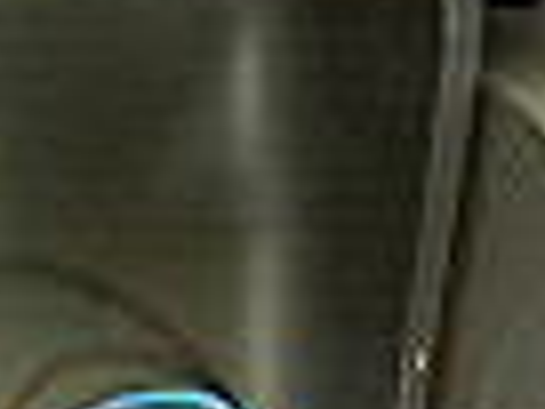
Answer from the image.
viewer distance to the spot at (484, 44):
7.0 inches.
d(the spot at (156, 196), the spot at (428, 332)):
3.2 inches.
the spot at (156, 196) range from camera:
7.3 inches.
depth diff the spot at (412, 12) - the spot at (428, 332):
-1.2 inches.
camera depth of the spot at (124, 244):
7.3 inches.
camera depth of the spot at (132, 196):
7.2 inches.
